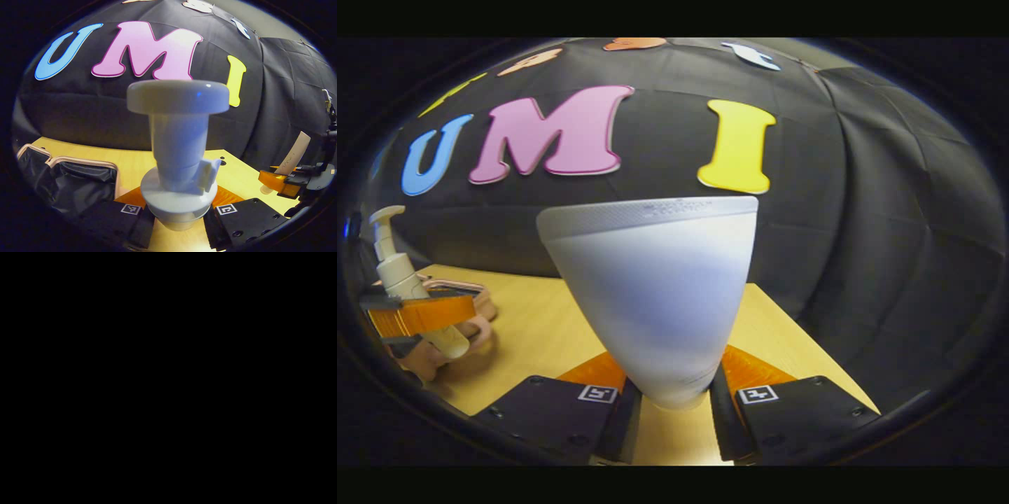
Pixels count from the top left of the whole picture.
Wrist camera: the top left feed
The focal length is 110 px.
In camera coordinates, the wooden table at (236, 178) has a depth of 328 millimetres.
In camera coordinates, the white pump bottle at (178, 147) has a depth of 55 millimetres.
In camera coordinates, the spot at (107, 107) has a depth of 335 millimetres.
